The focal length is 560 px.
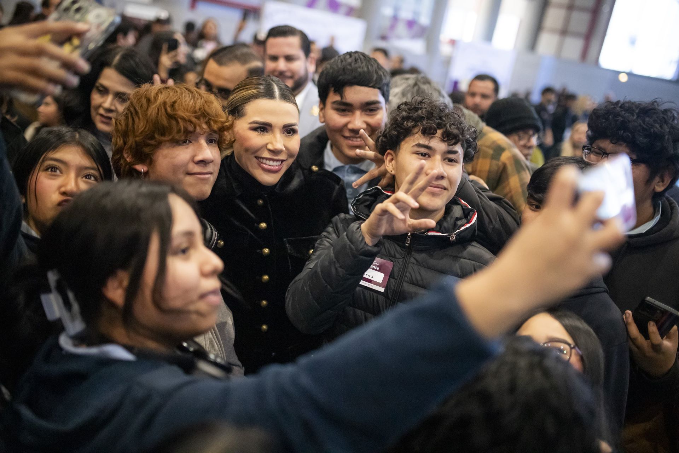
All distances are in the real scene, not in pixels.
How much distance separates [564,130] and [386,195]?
29.5 ft

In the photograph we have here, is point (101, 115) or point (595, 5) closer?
point (101, 115)

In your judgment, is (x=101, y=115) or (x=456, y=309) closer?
(x=456, y=309)

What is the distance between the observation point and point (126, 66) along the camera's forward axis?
322 cm

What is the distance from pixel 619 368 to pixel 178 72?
4.21m

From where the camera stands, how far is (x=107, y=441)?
0.97 meters

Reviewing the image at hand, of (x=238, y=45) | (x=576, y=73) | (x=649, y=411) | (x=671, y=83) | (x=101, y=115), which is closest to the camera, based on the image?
(x=649, y=411)

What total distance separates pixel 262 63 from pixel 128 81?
3.12 ft

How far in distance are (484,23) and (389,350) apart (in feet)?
70.4

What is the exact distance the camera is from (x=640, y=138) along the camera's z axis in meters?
2.60

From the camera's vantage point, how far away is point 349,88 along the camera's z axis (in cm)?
303

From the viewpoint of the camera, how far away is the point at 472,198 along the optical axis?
8.30ft

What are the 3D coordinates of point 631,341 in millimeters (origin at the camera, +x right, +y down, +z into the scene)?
(1139, 448, 2182)

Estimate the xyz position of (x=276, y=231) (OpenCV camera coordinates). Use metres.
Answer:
(-0.28, 0.02, 2.45)

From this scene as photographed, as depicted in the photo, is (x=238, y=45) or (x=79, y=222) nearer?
(x=79, y=222)

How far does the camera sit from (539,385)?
1.00 m

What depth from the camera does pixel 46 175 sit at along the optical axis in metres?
2.00

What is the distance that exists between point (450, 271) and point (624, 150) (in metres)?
1.21

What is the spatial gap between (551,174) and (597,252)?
1.62 m

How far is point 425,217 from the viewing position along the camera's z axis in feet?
7.34

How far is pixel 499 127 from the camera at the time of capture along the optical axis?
441cm

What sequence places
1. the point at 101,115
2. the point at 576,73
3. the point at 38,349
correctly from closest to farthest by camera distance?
1. the point at 38,349
2. the point at 101,115
3. the point at 576,73

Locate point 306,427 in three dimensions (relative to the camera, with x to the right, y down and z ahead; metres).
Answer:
(-0.05, 0.31, 0.86)
